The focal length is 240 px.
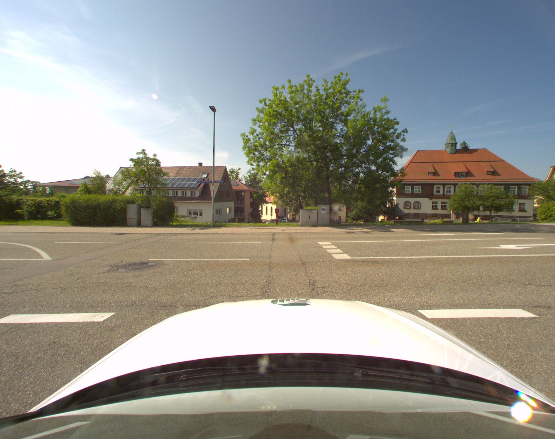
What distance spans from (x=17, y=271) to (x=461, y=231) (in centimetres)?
1850

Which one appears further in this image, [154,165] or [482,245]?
[154,165]

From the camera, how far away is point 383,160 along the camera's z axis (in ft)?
50.4

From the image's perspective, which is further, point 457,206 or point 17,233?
point 457,206

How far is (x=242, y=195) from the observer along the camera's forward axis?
66.7 m

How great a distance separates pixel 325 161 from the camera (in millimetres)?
16245

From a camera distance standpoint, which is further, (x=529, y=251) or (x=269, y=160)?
(x=269, y=160)

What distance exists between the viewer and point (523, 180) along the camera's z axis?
1885 inches

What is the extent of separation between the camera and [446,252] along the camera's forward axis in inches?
299

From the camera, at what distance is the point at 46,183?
55.5m

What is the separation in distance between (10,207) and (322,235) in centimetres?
3244

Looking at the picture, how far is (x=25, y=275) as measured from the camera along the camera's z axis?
5.74 meters

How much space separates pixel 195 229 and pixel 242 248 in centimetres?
743

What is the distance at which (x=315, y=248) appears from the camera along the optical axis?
840 centimetres

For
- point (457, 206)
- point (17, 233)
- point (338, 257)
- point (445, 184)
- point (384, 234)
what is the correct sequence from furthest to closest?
point (445, 184) → point (457, 206) → point (17, 233) → point (384, 234) → point (338, 257)

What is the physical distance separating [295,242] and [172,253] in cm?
458

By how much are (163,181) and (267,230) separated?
376 inches

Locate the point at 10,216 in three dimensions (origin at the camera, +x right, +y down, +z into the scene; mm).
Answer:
(-27277, -321, 25514)

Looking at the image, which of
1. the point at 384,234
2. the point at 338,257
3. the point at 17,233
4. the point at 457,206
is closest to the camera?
the point at 338,257

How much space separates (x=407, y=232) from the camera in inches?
510

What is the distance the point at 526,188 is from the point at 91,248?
245 ft

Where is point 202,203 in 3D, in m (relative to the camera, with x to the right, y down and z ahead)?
(-12.27, -2.61, 39.60)

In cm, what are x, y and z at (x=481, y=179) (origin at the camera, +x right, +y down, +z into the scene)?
(4525, -880, 5048)
